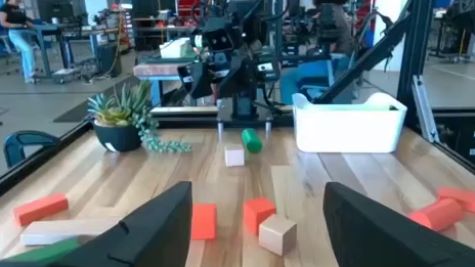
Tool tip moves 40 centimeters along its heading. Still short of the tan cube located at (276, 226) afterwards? no
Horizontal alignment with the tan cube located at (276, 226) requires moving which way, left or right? right
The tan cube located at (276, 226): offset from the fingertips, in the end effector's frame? 3.5 centimeters right; 15.7 centimeters down; 21.3 centimeters forward
